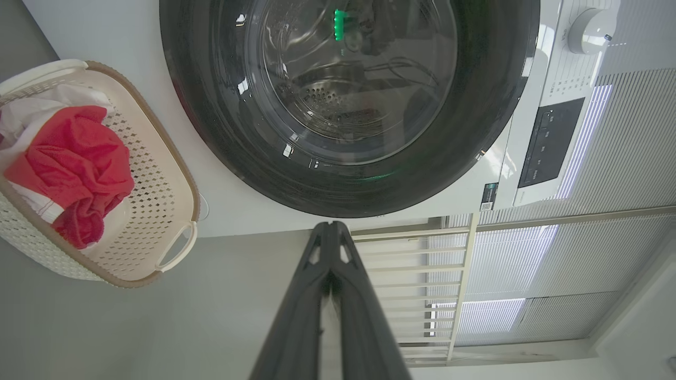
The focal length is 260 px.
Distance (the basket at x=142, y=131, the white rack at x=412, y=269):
68.4 inches
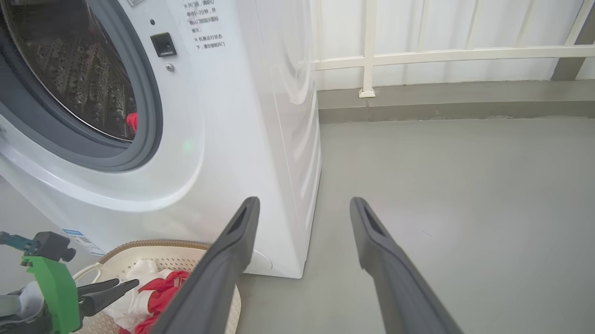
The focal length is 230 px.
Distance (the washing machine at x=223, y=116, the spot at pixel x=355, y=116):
29.8 inches
